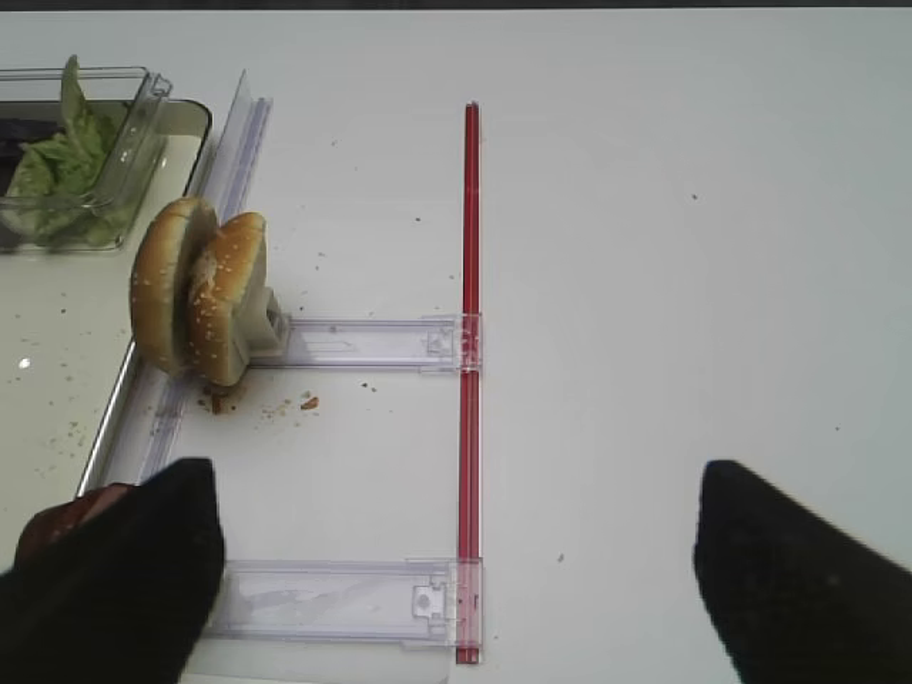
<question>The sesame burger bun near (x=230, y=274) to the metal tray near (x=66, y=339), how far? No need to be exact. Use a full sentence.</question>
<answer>The sesame burger bun near (x=230, y=274) and the metal tray near (x=66, y=339) are 0.15m apart.</answer>
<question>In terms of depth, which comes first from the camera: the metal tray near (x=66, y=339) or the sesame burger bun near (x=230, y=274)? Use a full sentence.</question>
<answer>Of the metal tray near (x=66, y=339) and the sesame burger bun near (x=230, y=274), the lower depth value goes to the sesame burger bun.</answer>
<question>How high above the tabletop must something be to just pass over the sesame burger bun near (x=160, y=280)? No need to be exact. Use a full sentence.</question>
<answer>Measured up from the tabletop, the highest point of the sesame burger bun near (x=160, y=280) is at 0.10m.</answer>
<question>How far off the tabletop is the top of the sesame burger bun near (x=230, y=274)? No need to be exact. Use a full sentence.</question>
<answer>The top of the sesame burger bun near (x=230, y=274) is 0.08m above the tabletop.</answer>
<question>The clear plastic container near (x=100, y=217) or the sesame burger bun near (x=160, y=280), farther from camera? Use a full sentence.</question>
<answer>Of the pair the clear plastic container near (x=100, y=217) and the sesame burger bun near (x=160, y=280), the one farther out is the clear plastic container.</answer>
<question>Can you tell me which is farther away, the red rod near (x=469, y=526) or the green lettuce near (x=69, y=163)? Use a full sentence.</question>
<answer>Of the pair the red rod near (x=469, y=526) and the green lettuce near (x=69, y=163), the one farther out is the green lettuce.</answer>
